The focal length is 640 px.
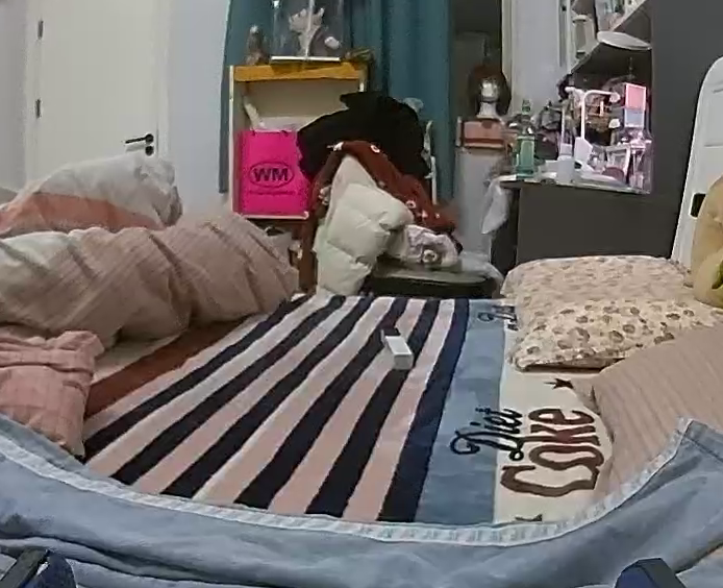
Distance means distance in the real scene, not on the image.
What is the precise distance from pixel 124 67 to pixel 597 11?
246.8 centimetres

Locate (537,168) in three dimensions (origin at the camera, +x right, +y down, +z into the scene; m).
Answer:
(0.522, -0.382, 1.844)

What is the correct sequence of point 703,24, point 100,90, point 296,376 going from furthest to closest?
point 100,90
point 703,24
point 296,376

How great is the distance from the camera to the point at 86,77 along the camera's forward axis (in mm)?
3320

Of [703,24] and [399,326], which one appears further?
[703,24]

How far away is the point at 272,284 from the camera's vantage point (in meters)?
1.257

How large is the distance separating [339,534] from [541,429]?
0.323m

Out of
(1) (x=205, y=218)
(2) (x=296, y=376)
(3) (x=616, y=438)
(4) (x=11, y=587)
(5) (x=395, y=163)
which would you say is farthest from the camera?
(5) (x=395, y=163)

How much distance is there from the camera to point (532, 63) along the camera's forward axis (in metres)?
3.009

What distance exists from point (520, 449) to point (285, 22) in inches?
109.74

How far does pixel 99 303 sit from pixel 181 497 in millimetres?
468

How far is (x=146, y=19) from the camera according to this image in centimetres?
321.1

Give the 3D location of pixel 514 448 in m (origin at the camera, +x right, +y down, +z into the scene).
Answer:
(0.165, 0.163, 0.661)

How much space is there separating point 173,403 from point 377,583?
0.482 meters

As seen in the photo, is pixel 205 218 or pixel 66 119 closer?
pixel 205 218

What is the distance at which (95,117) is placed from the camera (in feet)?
11.026

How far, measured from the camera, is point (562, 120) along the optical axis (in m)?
2.564

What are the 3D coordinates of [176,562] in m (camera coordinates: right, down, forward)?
(-0.125, 0.179, 0.392)

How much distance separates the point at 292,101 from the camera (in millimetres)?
3045

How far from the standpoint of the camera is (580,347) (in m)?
0.916

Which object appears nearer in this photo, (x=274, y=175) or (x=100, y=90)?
(x=274, y=175)

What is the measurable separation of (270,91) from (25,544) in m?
2.915

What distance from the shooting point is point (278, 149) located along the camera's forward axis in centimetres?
293.8
